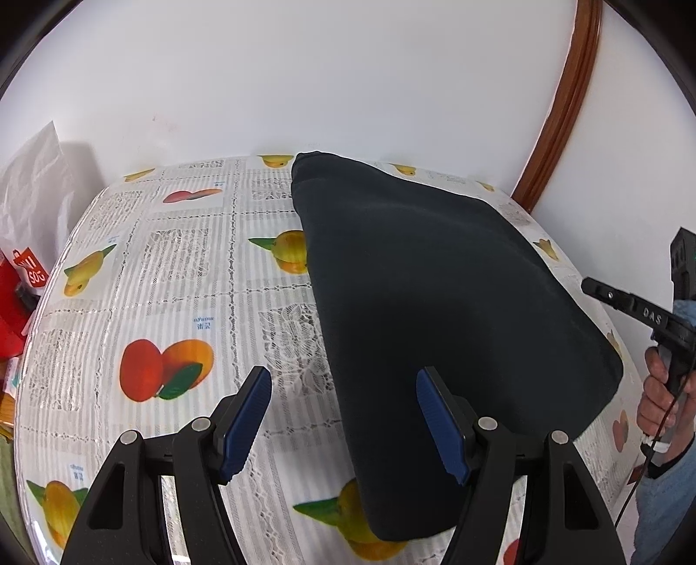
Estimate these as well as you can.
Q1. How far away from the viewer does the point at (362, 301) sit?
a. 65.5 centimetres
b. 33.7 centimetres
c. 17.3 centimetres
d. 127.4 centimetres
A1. c

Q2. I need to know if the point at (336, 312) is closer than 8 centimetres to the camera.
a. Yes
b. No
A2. b

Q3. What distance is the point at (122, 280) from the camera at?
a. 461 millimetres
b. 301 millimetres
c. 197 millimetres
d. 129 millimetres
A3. c

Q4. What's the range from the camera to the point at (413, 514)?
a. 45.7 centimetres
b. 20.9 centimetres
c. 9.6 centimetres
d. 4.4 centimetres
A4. c

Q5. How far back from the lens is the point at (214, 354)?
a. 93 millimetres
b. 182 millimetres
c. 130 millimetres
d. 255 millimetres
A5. b

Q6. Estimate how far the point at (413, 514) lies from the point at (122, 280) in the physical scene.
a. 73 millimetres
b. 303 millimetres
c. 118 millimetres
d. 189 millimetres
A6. b

